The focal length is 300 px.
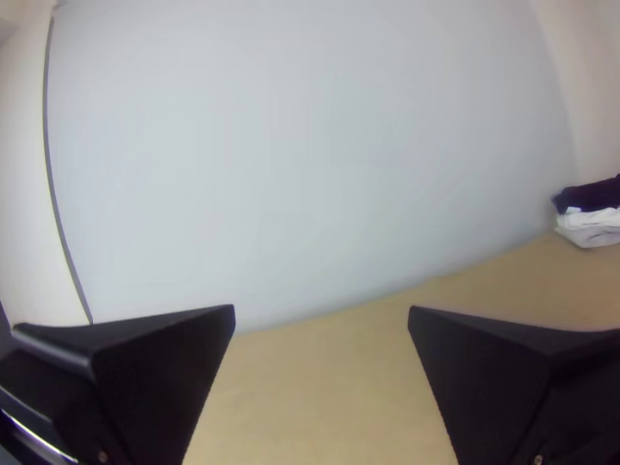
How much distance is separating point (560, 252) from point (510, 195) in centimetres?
35.6

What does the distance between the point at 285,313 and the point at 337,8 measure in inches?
32.39

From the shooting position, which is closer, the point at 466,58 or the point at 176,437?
the point at 176,437

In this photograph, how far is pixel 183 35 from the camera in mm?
561

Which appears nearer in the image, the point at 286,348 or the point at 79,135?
the point at 286,348

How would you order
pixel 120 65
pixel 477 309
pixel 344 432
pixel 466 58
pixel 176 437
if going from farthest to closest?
pixel 466 58 > pixel 120 65 > pixel 477 309 > pixel 344 432 > pixel 176 437

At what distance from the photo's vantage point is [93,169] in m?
0.65

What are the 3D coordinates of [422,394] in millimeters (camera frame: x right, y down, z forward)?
(129, 188, 289)

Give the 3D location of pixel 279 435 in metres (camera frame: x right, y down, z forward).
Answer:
(-0.037, 0.230, 0.280)

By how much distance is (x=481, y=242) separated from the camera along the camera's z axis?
2.636 ft

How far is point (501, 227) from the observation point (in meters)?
0.81

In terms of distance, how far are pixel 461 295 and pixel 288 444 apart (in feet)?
1.29

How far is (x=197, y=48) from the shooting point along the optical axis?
578 millimetres

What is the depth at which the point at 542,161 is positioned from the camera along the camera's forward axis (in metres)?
0.79

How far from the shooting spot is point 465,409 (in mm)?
64

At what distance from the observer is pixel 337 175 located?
722mm

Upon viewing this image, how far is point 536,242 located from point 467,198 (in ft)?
0.82

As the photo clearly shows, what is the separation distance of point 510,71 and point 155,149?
1.10 meters

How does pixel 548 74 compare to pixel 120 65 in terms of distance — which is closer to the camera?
pixel 120 65

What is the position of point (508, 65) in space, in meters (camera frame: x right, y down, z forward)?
(0.654, -0.563, 0.709)

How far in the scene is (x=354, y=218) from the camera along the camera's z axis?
745 millimetres

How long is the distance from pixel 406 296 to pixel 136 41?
0.88 metres

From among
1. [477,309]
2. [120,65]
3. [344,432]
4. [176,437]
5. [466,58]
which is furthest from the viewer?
[466,58]
